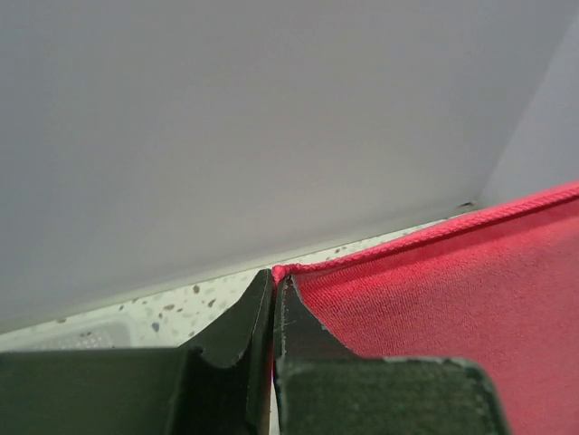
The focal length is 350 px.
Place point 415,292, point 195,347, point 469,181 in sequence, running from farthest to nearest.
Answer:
point 469,181 → point 415,292 → point 195,347

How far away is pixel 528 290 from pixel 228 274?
2.024 ft

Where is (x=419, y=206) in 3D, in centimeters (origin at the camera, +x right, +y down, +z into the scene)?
(31.0, -3.6, 88.1)

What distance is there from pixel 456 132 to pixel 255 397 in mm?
796

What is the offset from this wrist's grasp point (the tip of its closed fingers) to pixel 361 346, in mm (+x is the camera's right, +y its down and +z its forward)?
(39, 33, 13)

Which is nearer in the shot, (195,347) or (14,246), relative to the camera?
(195,347)

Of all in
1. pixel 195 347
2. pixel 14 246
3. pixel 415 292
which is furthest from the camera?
pixel 14 246

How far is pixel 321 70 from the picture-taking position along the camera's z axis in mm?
541

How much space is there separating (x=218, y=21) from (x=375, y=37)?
0.240m

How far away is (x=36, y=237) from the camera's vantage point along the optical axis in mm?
568

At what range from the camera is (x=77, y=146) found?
49.1cm

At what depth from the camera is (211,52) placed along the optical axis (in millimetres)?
469

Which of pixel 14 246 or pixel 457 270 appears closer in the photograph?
pixel 457 270

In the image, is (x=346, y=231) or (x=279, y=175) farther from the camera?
(x=346, y=231)

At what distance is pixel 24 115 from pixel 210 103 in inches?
9.22

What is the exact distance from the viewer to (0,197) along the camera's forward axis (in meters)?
0.503

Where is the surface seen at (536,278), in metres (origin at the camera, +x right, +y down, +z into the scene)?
(0.134, 0.032, 0.194)

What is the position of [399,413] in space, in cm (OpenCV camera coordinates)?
(0.9, 1.7, 3.1)

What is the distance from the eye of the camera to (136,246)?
2.145 feet

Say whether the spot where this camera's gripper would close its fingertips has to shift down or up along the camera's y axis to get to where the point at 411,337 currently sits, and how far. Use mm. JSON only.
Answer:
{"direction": "down", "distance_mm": 32}

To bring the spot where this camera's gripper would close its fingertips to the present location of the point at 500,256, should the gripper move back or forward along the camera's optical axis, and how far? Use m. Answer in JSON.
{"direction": "forward", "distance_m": 0.039}

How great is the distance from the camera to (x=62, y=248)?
60.0 cm

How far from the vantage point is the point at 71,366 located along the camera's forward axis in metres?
0.033

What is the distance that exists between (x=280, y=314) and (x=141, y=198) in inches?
21.83

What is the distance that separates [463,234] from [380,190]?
24.31 inches

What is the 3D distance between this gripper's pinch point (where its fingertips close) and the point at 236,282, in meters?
0.600

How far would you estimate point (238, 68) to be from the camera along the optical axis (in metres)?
0.497
